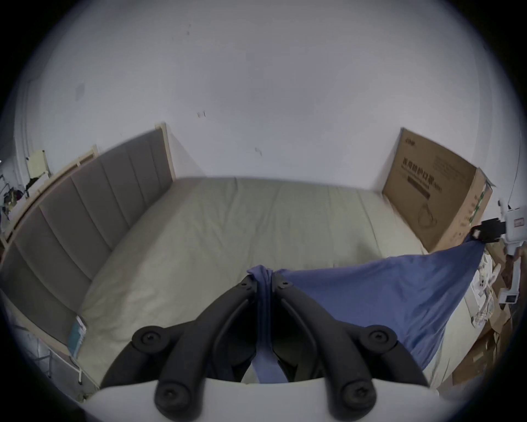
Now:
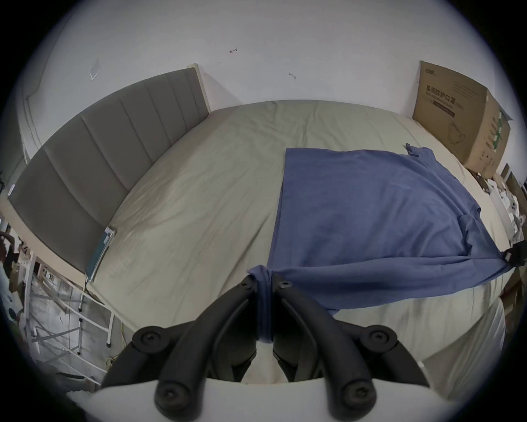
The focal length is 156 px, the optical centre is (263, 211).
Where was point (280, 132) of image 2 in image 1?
[224, 249]
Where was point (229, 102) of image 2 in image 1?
[193, 170]
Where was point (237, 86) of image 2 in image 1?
[201, 155]
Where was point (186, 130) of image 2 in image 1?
[144, 207]
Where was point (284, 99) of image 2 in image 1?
[248, 175]
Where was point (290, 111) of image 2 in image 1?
[246, 204]
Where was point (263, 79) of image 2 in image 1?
[228, 152]
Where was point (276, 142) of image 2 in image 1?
[215, 269]
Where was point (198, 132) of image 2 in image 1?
[154, 217]
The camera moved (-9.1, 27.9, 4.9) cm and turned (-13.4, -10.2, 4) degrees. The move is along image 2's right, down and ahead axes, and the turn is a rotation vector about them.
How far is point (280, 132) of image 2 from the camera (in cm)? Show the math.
In image 1: (224, 249)
Lens distortion: too large to triangulate
Depth ≈ 48.4 cm
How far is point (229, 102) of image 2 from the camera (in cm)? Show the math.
In image 1: (193, 170)
Lens distortion: too large to triangulate
Depth ≈ 87.5 cm
